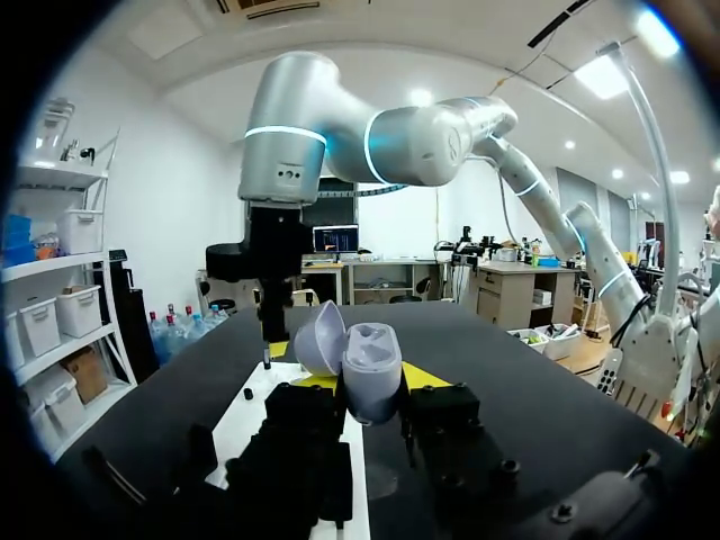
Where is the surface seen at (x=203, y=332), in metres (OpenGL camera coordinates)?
(-1.187, -0.408, -1.333)

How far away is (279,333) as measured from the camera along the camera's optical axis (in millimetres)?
269

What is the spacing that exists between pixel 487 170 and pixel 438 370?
3.117 metres

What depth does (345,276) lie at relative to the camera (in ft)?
8.403

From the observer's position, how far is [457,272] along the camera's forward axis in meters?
2.480

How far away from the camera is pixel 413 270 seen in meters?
2.568

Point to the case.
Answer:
(371, 365)

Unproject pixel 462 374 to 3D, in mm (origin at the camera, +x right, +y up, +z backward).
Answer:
(136, -147, -310)

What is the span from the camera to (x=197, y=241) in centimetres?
215.9

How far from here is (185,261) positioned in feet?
6.378

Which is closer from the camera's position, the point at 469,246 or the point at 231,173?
the point at 469,246

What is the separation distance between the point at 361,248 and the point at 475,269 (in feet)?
4.259

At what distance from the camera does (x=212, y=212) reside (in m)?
2.398

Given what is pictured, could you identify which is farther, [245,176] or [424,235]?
[424,235]

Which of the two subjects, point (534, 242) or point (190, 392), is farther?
point (534, 242)

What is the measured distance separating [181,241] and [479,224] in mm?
3452

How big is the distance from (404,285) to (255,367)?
2348 millimetres

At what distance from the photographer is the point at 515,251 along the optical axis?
234.6cm
